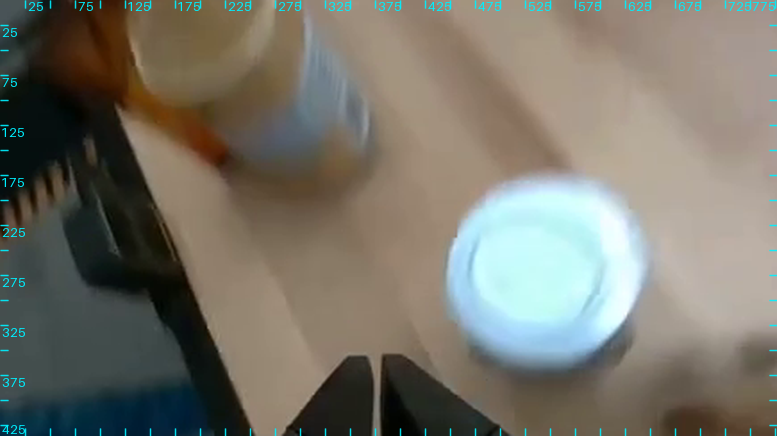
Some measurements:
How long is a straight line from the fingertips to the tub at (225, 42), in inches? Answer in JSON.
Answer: {"result_in": 5.2}
